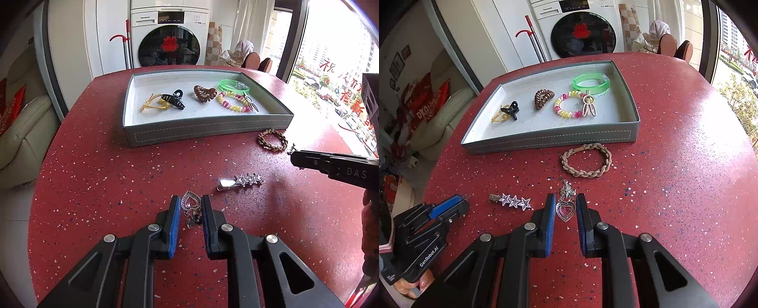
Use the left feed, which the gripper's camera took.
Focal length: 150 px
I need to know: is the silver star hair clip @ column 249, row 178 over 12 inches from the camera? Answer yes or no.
no
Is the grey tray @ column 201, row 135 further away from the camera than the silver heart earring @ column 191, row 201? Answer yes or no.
yes
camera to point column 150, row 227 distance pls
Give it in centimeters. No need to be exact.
Close to 7 centimeters.
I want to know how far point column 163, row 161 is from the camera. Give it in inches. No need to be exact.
Point column 163, row 161 sits about 7 inches away.
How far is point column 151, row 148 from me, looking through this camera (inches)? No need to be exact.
I'd say 7 inches.
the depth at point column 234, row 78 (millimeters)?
Looks like 345 millimeters.
